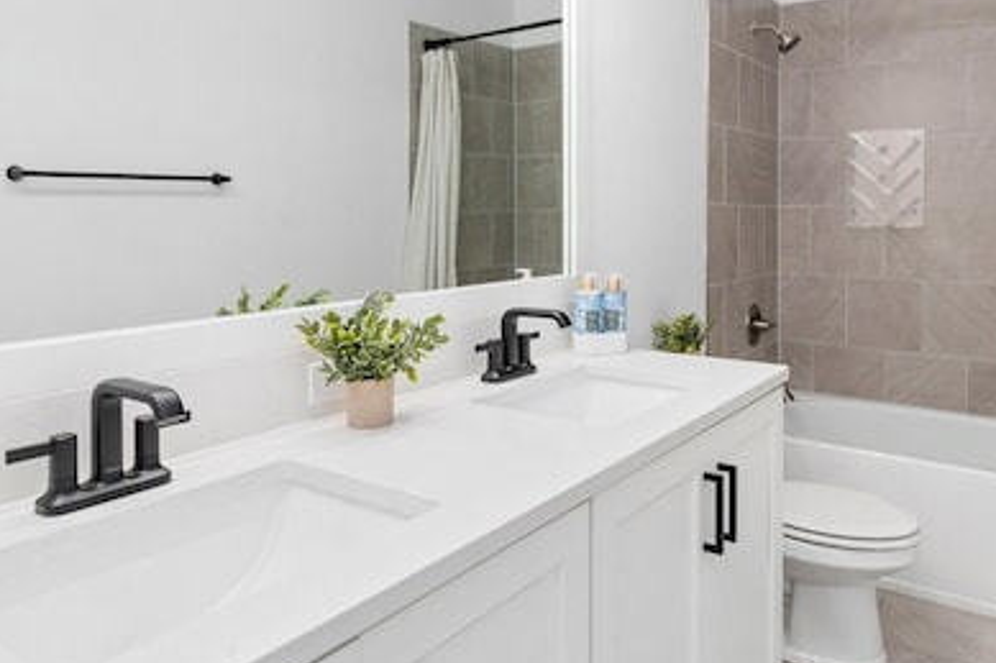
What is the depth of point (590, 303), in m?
1.847
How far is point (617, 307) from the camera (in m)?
1.861
